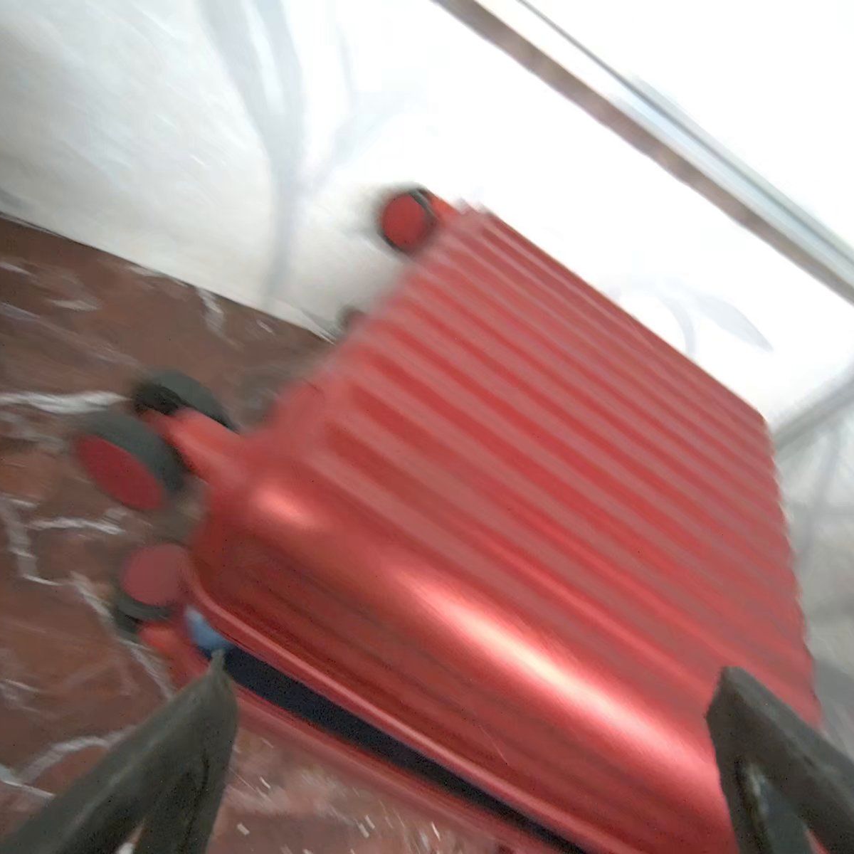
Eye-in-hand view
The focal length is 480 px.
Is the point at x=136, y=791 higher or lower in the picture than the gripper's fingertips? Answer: lower
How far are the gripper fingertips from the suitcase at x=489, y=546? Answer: 149 millimeters
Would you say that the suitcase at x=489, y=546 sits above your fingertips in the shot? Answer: yes
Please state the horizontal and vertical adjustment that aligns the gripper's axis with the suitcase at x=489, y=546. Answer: 10 millimeters to the right / 74 millimeters down
